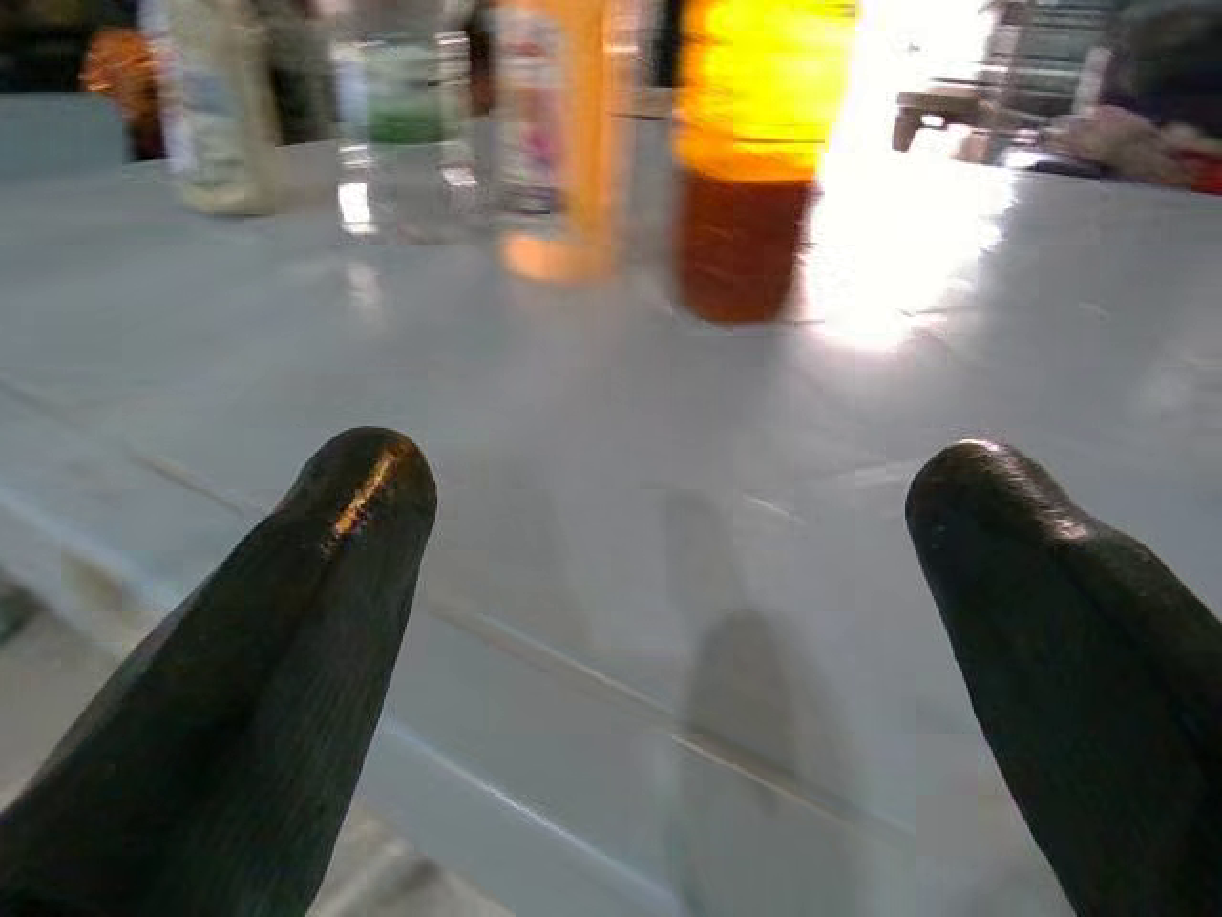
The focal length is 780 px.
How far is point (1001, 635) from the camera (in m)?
0.083
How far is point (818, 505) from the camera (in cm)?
20.5
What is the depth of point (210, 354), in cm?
27.6
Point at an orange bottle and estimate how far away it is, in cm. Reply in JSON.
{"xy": [766, 62], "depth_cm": 27.6}
